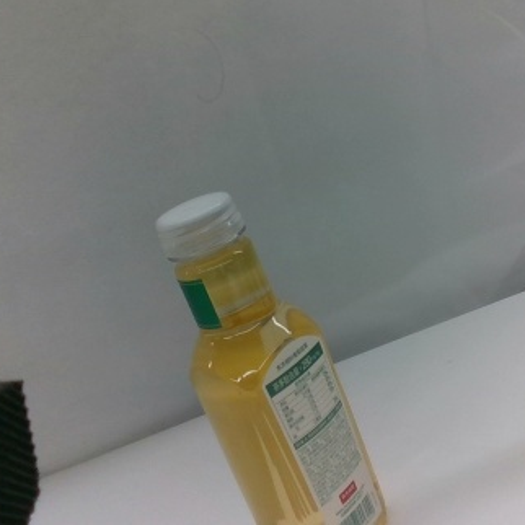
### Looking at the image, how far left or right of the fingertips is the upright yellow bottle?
left by 24 millimetres

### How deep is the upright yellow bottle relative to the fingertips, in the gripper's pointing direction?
around 198 millimetres

